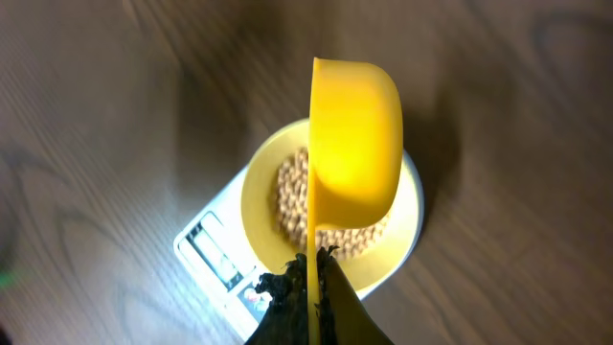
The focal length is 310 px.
(1) the depth at the spot at pixel x=566, y=267 (centimeters)?
Solution: Somewhere near 25.3 centimetres.
(2) Between the spot at pixel x=193, y=169 and the spot at pixel x=431, y=154, which is nearer the lens?
Solution: The spot at pixel x=431, y=154.
(3) checking depth order, the spot at pixel x=478, y=103 or the spot at pixel x=191, y=206 nearer the camera?
Solution: the spot at pixel x=478, y=103
(4) Could you estimate how far the spot at pixel x=59, y=18 is from the camera (centimeters)?
Solution: The spot at pixel x=59, y=18 sits about 34.6 centimetres away.
(5) What's the camera depth reading for the spot at pixel x=489, y=208 (centimeters)?
Solution: Maybe 26.3 centimetres.
